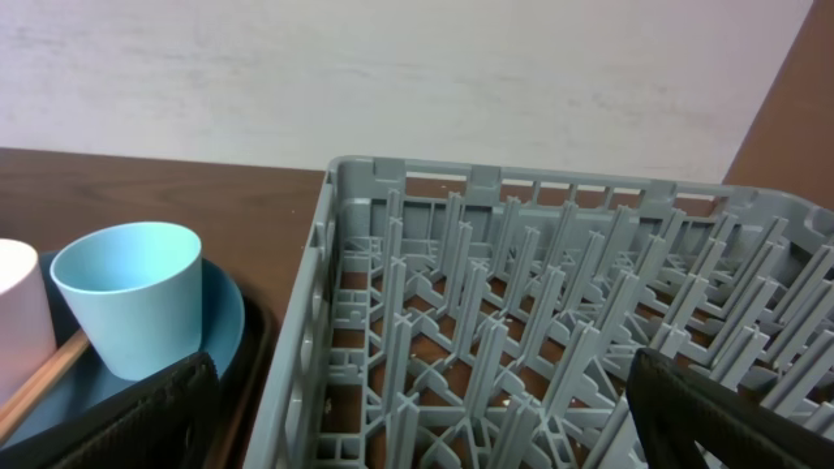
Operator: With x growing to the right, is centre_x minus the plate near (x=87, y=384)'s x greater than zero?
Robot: Yes.
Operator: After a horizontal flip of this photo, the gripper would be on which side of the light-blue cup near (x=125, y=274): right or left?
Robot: Left.
